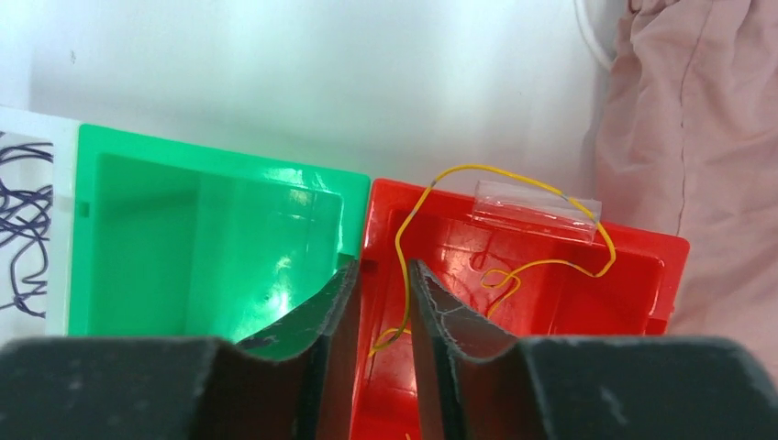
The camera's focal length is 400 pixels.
the pink cloth at (687, 137) offset from gripper (L/R): right: 0.130 meters
TCP lateral offset to the green tray at (217, 233): left: 0.100 meters
the pink cloth at (687, 137) distance to camera: 0.168 meters
the green tray at (217, 233) camera range: 0.237 meters
